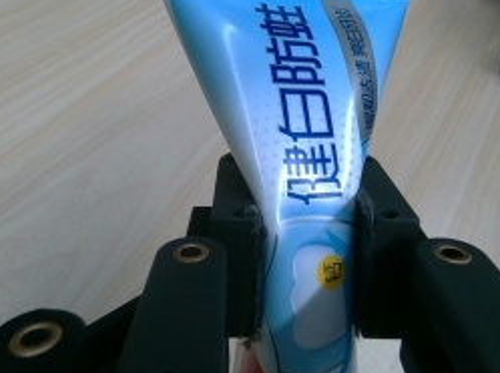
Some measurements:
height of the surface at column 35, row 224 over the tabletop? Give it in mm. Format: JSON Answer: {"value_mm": 0}
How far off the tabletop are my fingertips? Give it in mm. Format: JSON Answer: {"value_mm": 86}
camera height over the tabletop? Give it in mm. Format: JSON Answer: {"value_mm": 181}
